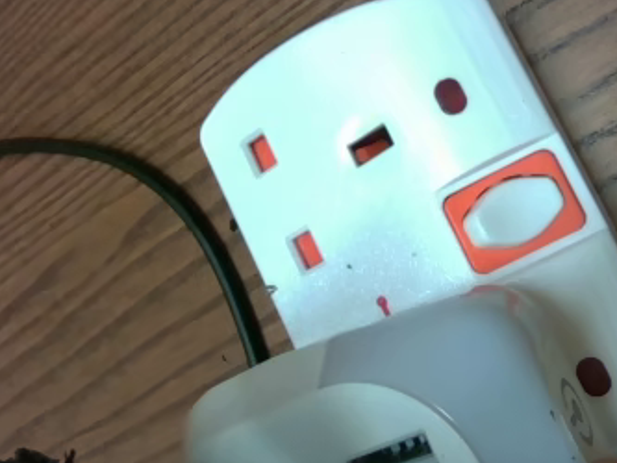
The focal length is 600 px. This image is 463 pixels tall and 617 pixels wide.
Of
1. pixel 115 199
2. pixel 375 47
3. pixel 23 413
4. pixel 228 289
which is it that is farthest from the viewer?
pixel 23 413

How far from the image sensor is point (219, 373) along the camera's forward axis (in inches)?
6.63

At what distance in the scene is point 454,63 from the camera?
107mm

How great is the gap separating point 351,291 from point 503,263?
0.098 feet

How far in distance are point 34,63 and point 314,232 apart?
12.6cm

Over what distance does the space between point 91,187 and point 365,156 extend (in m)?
0.104

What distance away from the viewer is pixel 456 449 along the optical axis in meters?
0.073

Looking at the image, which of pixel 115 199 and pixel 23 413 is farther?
pixel 23 413

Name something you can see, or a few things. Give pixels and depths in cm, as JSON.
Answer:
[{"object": "white adapter", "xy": [390, 454], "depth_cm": 7.9}, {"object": "socket", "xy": [371, 139], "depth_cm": 11.5}]

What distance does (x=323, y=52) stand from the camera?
117 millimetres

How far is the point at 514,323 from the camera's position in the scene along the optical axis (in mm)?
79

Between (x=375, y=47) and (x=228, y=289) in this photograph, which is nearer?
(x=375, y=47)

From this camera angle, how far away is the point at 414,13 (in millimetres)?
109

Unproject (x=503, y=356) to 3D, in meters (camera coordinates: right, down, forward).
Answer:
(0.025, 0.016, 0.075)

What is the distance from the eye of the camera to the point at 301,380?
0.291 ft

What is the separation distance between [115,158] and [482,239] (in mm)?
116

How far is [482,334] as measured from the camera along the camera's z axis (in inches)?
3.06

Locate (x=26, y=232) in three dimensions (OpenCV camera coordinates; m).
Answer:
(-0.091, 0.001, 0.204)
